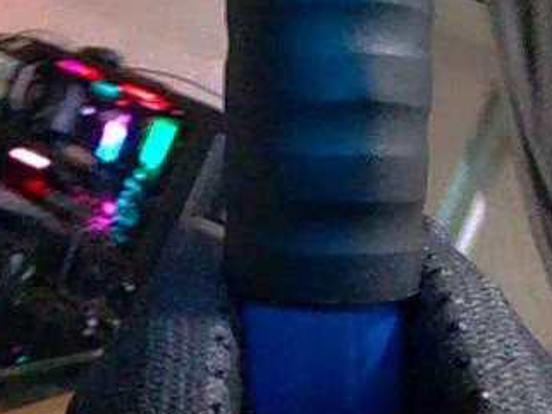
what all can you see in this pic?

a thick ridged black grip with a blue part below it, two dark grey gripper fingers, a blurry dark thing with colourful lights, and some grey fabric-looking stuff.

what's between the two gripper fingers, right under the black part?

a blue section

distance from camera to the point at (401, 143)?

6.9 cm

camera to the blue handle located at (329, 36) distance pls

6.6 cm

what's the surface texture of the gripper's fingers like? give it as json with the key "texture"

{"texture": "bumpy, woven-looking"}

